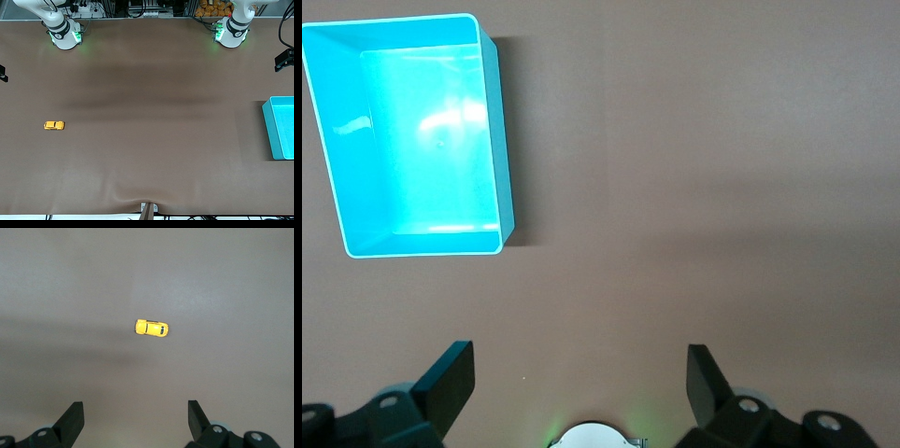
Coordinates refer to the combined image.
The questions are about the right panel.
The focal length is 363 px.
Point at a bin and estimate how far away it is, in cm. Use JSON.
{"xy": [495, 140], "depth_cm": 53.8}
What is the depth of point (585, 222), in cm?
61.7
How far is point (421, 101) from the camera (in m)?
0.58
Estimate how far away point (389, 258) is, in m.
0.65
